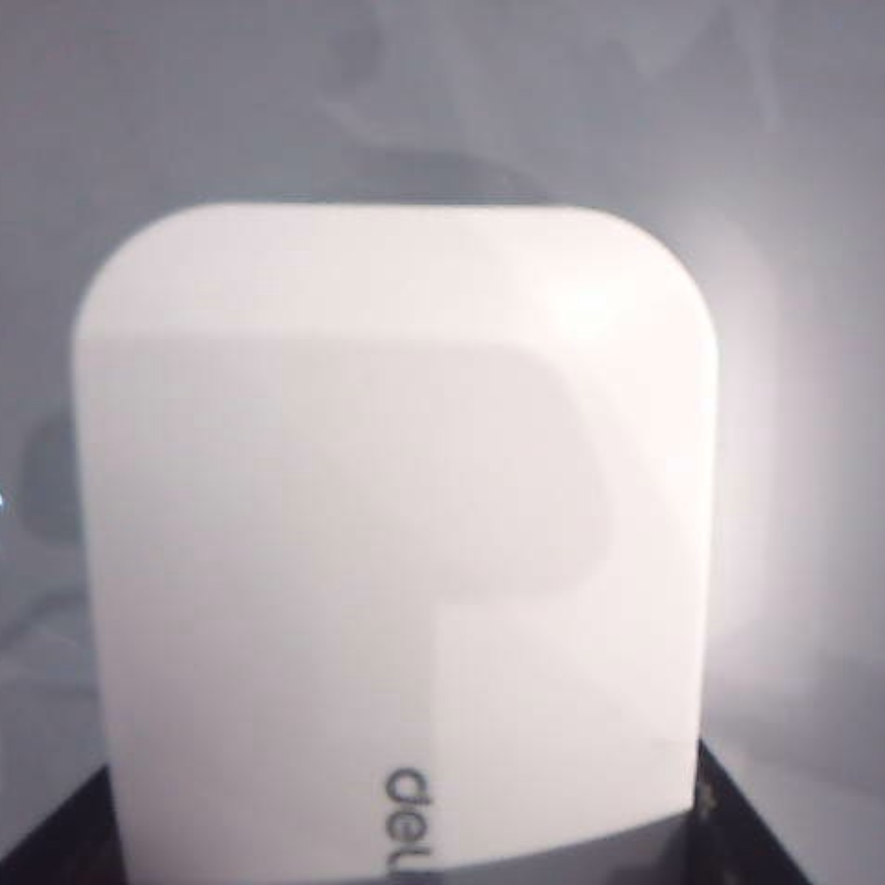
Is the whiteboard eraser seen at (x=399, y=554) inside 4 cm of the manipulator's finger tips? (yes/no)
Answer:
yes
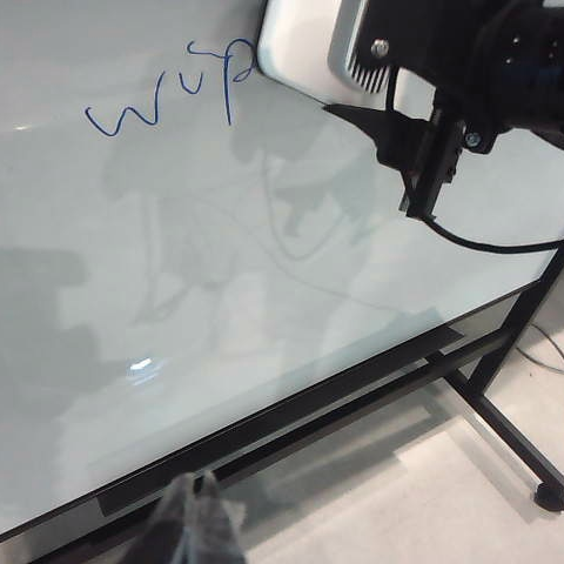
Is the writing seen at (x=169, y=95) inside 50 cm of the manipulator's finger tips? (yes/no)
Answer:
yes
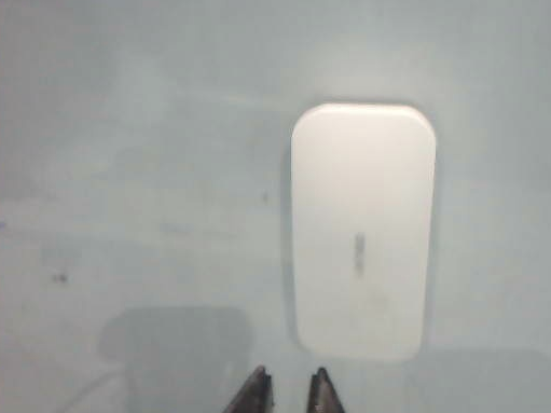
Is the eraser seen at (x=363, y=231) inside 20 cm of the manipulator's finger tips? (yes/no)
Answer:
yes
